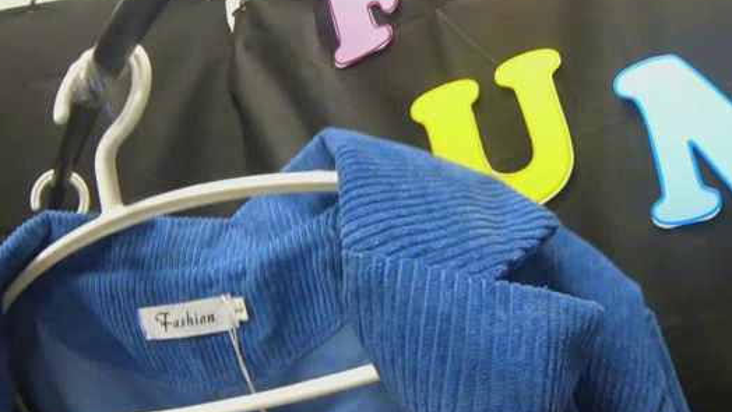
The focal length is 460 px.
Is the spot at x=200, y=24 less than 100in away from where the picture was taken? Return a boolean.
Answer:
true
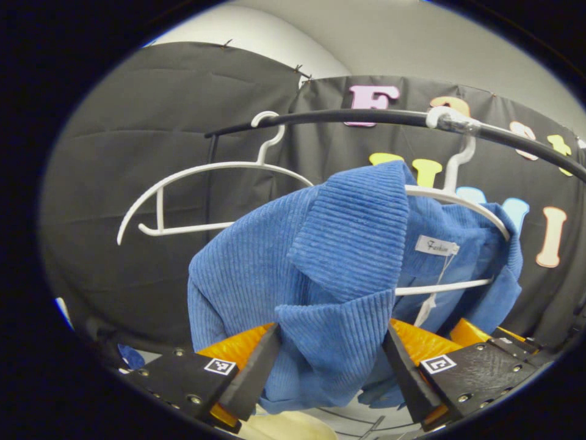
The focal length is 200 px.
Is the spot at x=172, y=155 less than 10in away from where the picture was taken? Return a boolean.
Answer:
false
